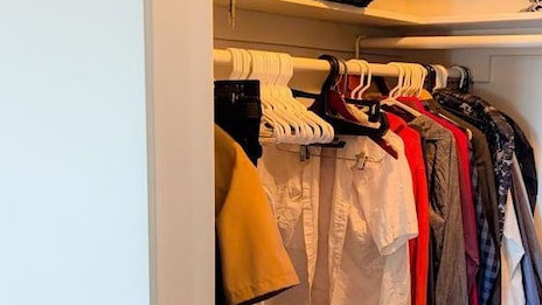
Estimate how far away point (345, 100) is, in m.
2.117
